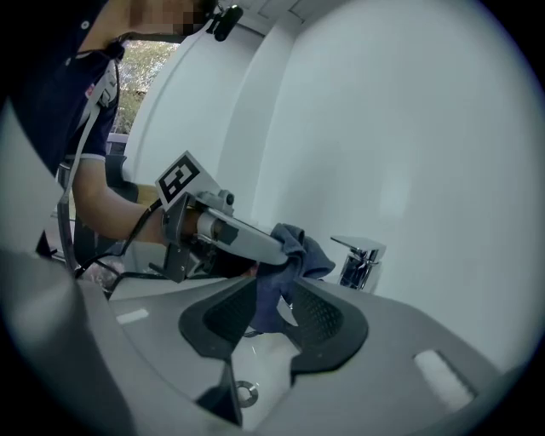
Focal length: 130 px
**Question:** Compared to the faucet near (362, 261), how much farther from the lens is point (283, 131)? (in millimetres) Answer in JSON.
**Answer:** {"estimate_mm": 341}

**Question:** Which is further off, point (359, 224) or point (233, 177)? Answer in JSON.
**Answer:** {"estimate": "point (233, 177)"}

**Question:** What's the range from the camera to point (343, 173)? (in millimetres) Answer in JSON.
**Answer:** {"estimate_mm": 259}

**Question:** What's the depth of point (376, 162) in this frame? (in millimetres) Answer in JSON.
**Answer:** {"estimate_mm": 197}

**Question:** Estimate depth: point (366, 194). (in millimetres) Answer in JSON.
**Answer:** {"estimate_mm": 213}

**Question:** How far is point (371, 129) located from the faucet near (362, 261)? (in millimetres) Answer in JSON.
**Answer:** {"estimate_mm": 268}

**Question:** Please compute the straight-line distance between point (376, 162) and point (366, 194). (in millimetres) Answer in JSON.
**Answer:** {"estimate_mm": 67}

